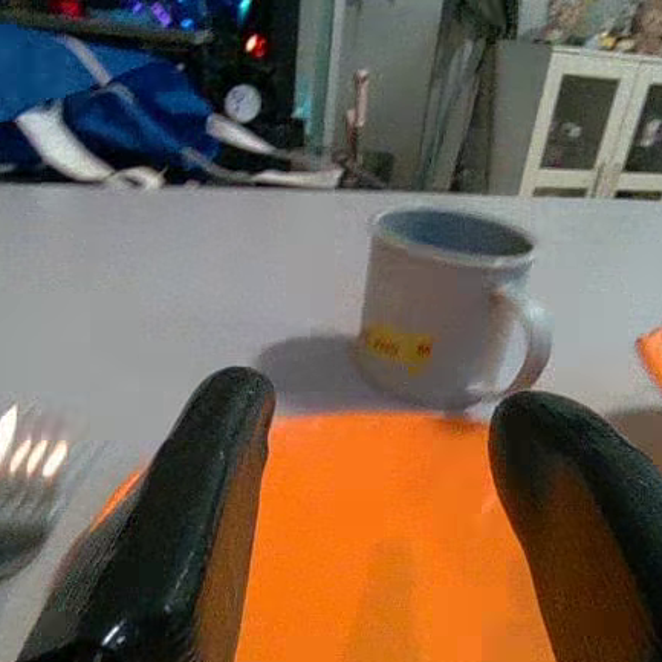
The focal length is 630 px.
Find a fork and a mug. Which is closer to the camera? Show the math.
Fork: pixel (17, 503), depth ≈ 20.9 cm
Mug: pixel (448, 271), depth ≈ 27.5 cm
Comparison: 20.9 < 27.5
Answer: fork
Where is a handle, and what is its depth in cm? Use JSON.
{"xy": [509, 298], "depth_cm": 27.2}
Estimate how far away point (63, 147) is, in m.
0.63
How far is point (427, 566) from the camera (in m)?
0.21
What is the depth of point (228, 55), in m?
0.86
